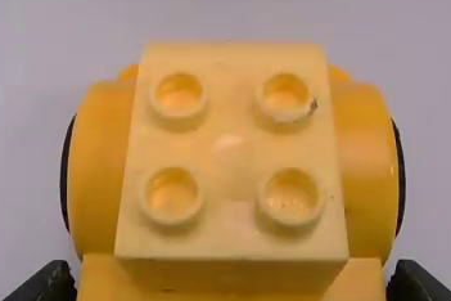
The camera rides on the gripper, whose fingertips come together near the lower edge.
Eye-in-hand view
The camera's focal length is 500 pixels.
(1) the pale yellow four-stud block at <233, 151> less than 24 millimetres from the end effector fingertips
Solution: no
